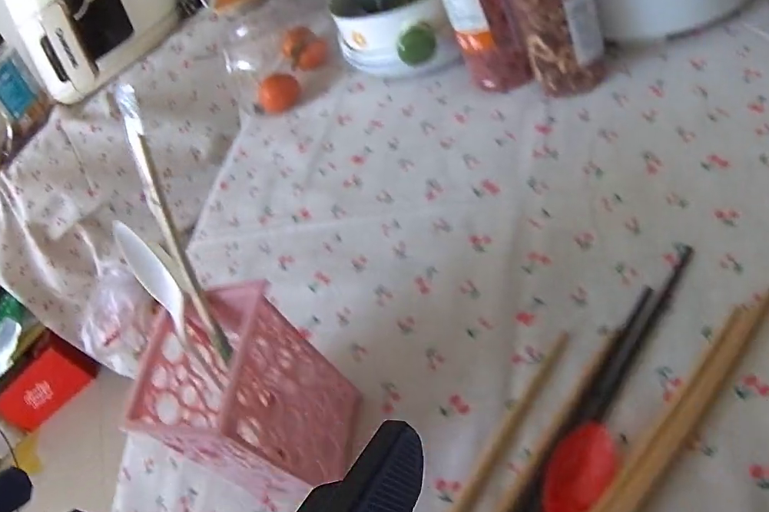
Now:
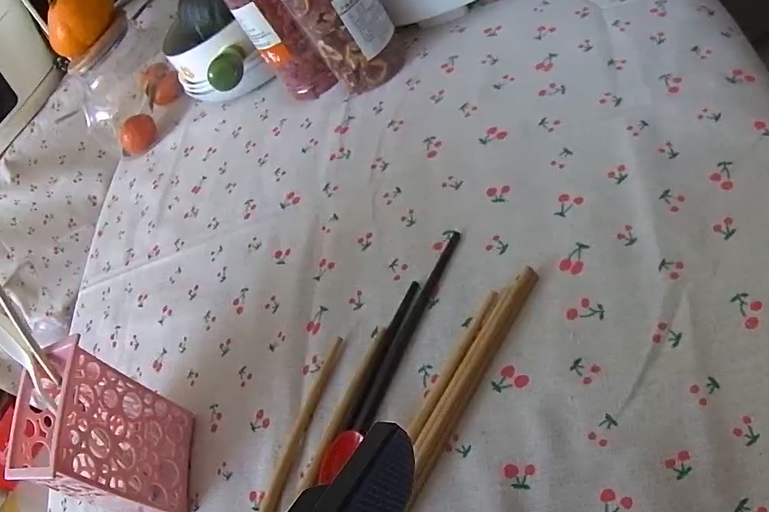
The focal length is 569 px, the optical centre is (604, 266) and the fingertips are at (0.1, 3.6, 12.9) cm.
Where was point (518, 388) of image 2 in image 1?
[762, 396]
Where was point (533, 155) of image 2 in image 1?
[757, 187]
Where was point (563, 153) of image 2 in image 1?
out of view
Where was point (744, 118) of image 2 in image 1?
out of view
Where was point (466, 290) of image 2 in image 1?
[703, 302]
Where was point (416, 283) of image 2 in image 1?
[650, 289]
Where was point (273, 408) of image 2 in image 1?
[475, 395]
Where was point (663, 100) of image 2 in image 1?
out of view
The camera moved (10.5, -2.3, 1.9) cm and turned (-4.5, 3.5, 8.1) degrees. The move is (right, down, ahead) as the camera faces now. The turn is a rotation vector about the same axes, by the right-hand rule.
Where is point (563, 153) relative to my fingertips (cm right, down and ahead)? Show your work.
In image 1: out of view, so can't triangulate
Depth by eye ≈ 31.3 cm
Right of the camera = (x − centre x) × depth / focal length = (563 − 604) × 31.3 / 569 = -2.3 cm
Down from the camera = (y − centre y) × depth / focal length = (153 − 266) × 31.3 / 569 = -6.2 cm
From the fingertips = (right, down, depth) − fingertips = (-2.3, -6.2, 31.3) − (0.1, 3.6, 12.9) = (-2.4, -9.8, 18.4) cm
Is that point where the fingertips would close? no
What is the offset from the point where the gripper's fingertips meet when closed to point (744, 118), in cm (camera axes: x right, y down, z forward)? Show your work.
In image 1: out of view, so can't triangulate
Depth by eye ≈ 30.0 cm
Right of the camera ≈ 7.8 cm
Down from the camera ≈ -8.2 cm
From the fingertips = (right, down, depth) − fingertips = (7.8, -8.2, 30.0) − (0.1, 3.6, 12.9) = (7.7, -11.8, 17.1) cm
Is that point where the fingertips would close? no
